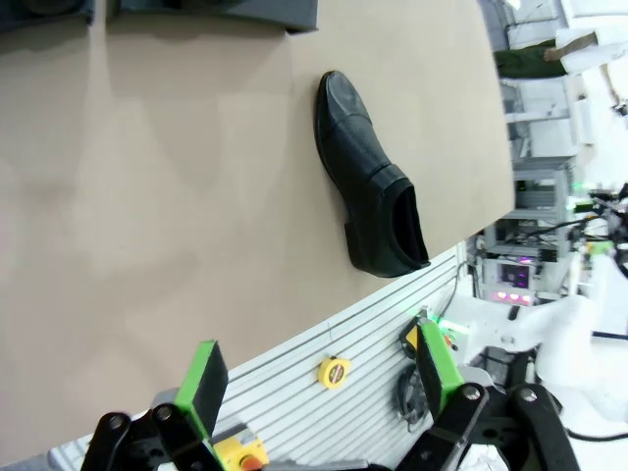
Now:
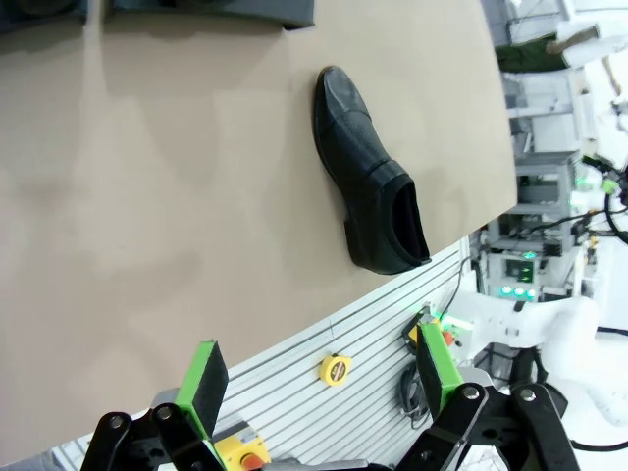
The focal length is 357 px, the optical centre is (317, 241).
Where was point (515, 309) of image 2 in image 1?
[511, 313]
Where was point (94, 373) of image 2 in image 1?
[95, 374]
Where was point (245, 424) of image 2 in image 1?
[244, 426]
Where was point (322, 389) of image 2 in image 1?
[320, 391]
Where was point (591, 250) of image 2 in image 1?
[587, 256]
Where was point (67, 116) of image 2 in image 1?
[71, 116]
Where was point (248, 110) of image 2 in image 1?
[251, 113]
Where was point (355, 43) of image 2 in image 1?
[357, 48]
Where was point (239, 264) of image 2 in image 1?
[241, 266]
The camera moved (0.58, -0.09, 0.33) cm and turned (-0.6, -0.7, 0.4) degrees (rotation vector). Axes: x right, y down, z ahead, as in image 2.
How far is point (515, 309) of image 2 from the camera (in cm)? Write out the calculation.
In image 1: (511, 313)
Lens distortion: too large to triangulate
Depth ≈ 75.0 cm
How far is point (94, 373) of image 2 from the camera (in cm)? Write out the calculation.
In image 1: (95, 374)
Lens distortion: too large to triangulate
Depth ≈ 28.4 cm
